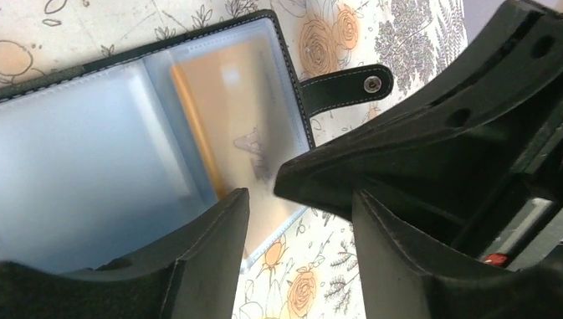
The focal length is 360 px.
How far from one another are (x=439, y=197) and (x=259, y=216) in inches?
3.17

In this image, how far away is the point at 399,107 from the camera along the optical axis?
14.8cm

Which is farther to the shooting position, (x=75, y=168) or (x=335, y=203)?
(x=335, y=203)

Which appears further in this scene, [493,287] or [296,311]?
[296,311]

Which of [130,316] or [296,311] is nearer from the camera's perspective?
[130,316]

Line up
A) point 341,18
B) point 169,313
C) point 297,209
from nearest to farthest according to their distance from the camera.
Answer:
point 169,313, point 297,209, point 341,18

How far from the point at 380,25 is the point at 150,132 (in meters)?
0.217

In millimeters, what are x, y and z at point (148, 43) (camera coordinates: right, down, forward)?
(-48, -42, 132)

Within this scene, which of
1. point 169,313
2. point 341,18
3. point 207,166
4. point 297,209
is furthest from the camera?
point 341,18

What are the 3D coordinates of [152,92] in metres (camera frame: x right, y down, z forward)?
(-0.045, -0.024, 0.130)

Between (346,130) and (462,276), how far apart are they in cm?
18.5

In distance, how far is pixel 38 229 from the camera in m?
0.107

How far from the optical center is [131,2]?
0.129m

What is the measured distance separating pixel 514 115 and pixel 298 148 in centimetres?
10.1

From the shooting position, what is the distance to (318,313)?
8.66 inches

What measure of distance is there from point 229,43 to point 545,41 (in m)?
0.116

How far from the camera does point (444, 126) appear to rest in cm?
12.3

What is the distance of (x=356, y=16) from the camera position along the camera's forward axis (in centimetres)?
25.0

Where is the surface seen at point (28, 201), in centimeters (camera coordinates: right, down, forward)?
(-7.1, 1.2, 10.5)

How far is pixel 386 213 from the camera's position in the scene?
0.112 m

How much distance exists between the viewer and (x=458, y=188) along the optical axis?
0.144m

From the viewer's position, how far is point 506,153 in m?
0.123
